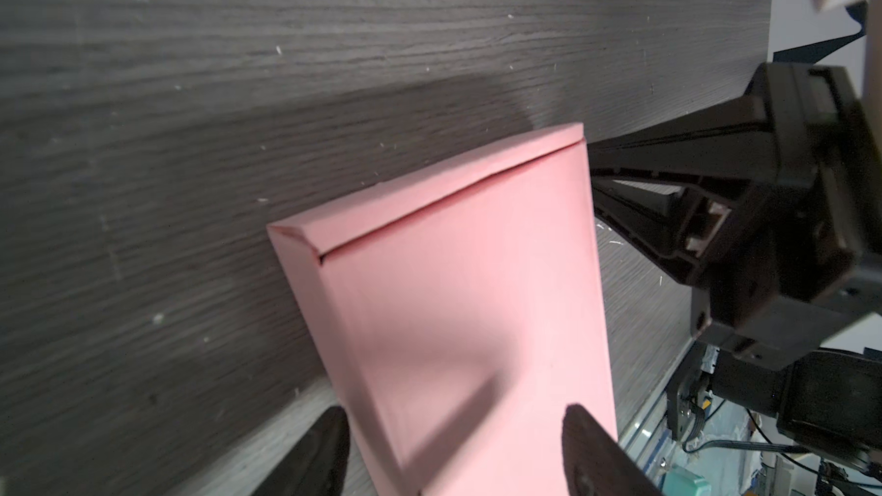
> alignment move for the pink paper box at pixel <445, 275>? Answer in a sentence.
Correction is 0.1 cm left and 4.1 cm up.
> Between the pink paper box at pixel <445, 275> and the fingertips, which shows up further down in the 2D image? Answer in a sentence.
The fingertips are further down in the 2D image.
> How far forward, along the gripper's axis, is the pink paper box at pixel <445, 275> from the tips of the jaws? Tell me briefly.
1.2 cm ahead.
